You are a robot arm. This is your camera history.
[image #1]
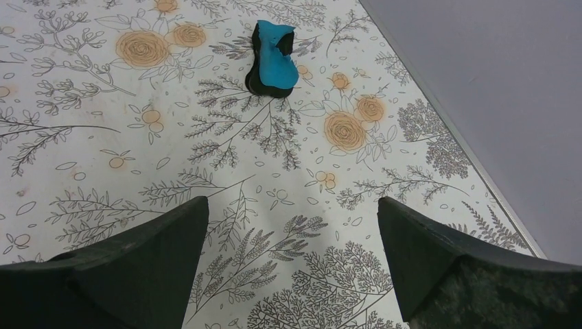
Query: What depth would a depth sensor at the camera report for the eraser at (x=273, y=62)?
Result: 23.9 cm
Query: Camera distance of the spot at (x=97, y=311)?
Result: 6.8 cm
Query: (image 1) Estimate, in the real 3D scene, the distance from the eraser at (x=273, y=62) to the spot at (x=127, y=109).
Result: 11.6 cm
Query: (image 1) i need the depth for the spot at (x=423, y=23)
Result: 34.7 cm
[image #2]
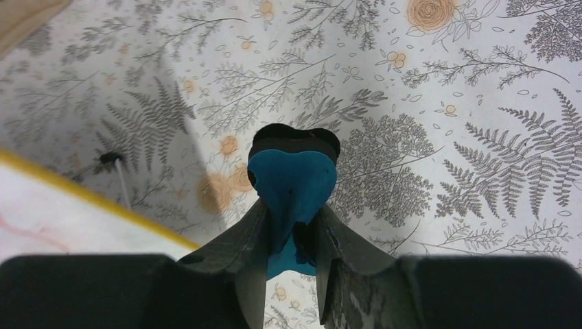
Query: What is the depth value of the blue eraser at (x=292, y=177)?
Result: 11.6 cm
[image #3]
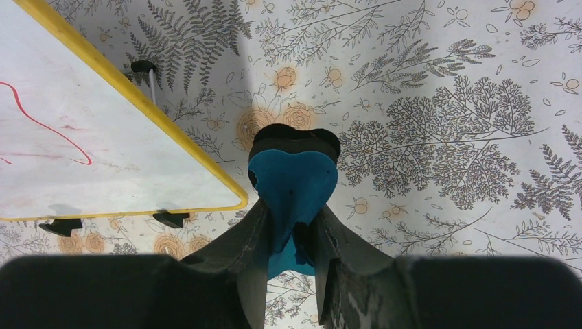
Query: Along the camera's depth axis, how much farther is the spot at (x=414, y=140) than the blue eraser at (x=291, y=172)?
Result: 13.5 cm
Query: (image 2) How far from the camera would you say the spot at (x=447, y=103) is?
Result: 26.7 cm
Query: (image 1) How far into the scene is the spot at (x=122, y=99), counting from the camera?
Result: 21.8 cm
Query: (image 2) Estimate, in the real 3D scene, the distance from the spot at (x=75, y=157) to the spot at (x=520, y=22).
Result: 49.2 cm
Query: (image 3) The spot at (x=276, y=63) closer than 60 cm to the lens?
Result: Yes
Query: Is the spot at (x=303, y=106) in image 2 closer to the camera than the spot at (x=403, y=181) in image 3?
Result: No
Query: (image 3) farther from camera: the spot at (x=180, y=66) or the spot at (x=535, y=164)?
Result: The spot at (x=180, y=66)
